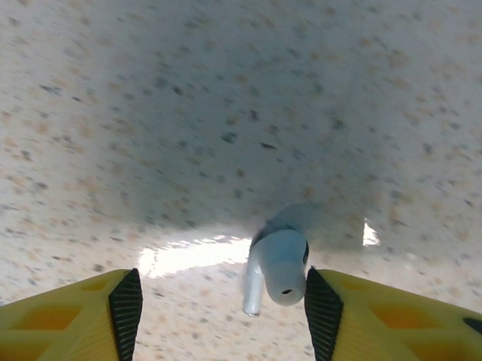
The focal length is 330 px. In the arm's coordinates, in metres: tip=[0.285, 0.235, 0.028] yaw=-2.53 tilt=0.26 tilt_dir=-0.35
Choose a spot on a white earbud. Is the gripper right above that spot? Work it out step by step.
White earbud: pixel (276, 266)
Going straight down, the gripper lands at: (230, 253)
Gap right in the image ~ 0.015 m
Gap up in the image ~ 0.004 m
Image right, in the arm's axes = (cos(yaw), sin(yaw)) = (cos(-2.53), sin(-2.53)) = (-0.819, -0.574)
Image up, in the arm's axes = (-sin(yaw), cos(yaw)) = (0.574, -0.819)
Move = gap right * image right + gap up * image up = 0.015 * (-0.819, -0.574) + 0.004 * (0.574, -0.819) = (-0.010, -0.012) m
Goal = tip + move = (0.285, 0.235) + (-0.010, -0.012) = (0.275, 0.223) m
Distance to move = sqrt((-0.010)**2 + (-0.012)**2) = 0.016 m
Lined up (within 0.02 m)? 0.016 < 0.02, so yes
